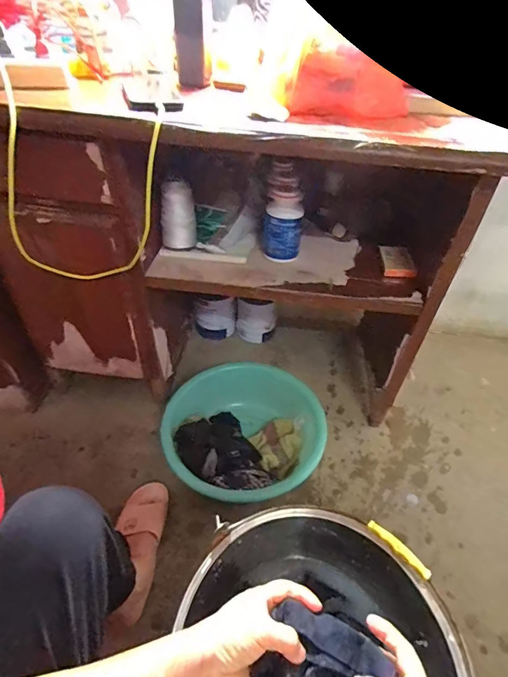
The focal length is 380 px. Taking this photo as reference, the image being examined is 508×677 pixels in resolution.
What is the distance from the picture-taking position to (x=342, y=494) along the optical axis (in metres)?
0.836

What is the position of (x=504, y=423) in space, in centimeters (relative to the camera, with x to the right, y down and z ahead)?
(64.3, 21.9, 94.3)

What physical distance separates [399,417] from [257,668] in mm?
761

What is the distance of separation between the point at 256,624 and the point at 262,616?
11mm

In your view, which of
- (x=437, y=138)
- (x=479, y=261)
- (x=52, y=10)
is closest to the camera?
(x=437, y=138)

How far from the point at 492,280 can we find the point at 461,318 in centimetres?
13.6

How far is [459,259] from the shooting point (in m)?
0.626

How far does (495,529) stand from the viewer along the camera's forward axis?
2.477 ft

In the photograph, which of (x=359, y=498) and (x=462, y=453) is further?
(x=462, y=453)

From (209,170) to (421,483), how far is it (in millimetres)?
812

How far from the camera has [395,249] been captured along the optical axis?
0.784m

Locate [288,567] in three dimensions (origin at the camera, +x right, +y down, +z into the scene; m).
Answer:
(0.055, 0.359, 0.577)

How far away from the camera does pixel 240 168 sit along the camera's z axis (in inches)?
29.68

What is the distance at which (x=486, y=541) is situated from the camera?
2.434ft

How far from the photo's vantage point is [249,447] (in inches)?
32.07

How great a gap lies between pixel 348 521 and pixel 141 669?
1.007 feet

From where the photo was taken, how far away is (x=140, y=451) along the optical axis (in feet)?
3.084

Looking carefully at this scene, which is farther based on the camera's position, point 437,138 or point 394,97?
point 394,97

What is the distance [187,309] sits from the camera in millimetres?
1072

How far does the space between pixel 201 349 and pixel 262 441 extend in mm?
367

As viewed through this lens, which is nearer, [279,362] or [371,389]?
[371,389]

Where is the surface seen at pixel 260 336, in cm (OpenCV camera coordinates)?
(2.1, -0.3, 115.8)

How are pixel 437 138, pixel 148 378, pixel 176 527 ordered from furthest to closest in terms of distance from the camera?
pixel 148 378 → pixel 176 527 → pixel 437 138
